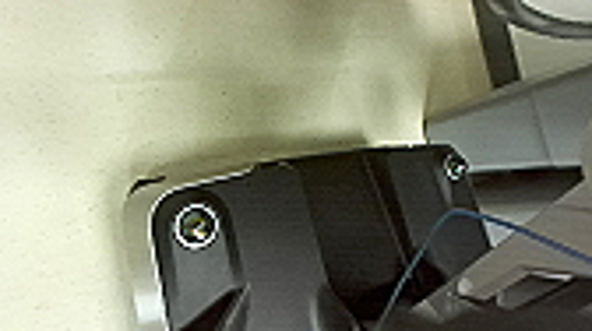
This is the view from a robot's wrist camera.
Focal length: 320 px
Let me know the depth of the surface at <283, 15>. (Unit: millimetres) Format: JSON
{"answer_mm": 887}

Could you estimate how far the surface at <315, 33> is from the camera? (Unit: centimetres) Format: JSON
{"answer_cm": 93.3}

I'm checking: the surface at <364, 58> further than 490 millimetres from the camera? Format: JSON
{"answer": true}

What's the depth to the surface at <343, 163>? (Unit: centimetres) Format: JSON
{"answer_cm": 60.8}

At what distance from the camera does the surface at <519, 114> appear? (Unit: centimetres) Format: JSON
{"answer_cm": 84.0}

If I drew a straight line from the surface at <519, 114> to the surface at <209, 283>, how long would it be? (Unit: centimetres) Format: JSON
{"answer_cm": 86.9}

